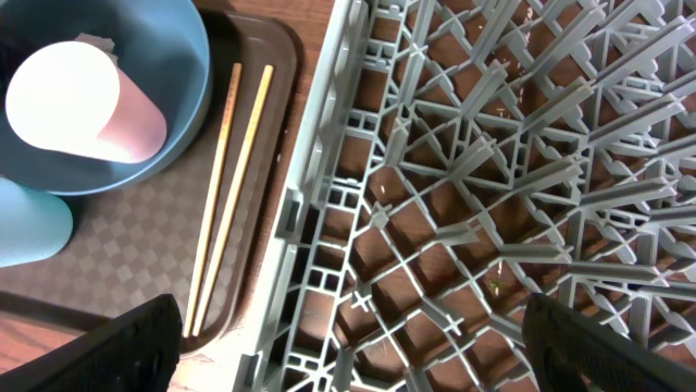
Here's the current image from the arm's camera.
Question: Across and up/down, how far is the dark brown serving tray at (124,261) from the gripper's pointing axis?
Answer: Left by 0.191 m / down by 0.107 m.

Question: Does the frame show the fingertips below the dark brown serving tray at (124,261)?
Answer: Yes.

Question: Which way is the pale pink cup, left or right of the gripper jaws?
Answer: Left.

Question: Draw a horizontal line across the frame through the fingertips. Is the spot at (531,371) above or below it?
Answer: Below.

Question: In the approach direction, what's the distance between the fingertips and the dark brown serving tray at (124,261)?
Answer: About 0.177 m.

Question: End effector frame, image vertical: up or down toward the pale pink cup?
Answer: Up.

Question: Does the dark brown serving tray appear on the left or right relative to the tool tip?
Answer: Left.

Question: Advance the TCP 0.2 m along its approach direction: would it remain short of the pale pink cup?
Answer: No.

